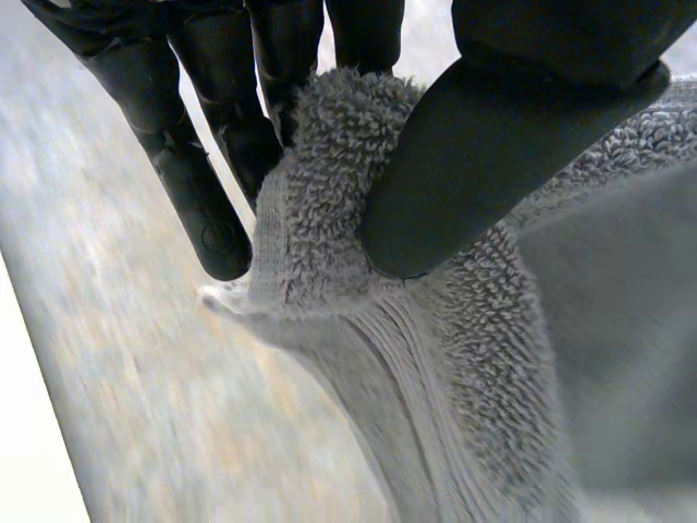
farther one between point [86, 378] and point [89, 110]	point [89, 110]
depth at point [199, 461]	51.7 cm
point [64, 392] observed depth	54.1 cm
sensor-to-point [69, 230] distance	59.4 cm
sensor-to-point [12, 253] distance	58.8 cm
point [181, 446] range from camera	52.2 cm
